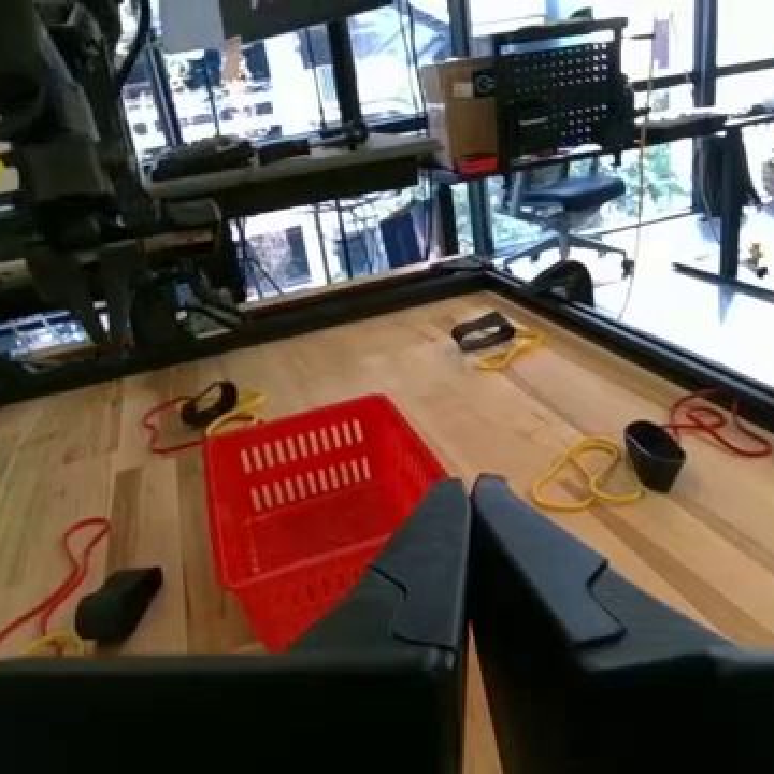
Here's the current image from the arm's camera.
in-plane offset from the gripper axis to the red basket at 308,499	left 7.3 cm / down 16.0 cm
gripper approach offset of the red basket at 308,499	28.7 cm
